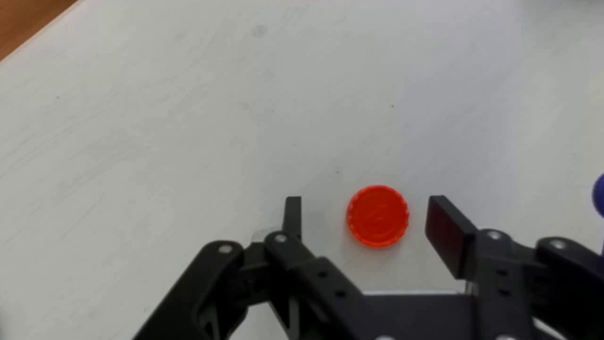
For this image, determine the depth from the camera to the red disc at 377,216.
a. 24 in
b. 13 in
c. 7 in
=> c
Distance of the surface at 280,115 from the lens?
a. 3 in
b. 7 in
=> b
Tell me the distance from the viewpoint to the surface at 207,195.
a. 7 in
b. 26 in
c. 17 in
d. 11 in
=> a
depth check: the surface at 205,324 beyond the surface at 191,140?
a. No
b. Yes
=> a
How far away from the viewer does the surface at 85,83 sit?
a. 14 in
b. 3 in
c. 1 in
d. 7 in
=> d
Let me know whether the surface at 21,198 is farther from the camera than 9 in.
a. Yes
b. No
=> b
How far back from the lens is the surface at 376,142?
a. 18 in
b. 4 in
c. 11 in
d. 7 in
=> d
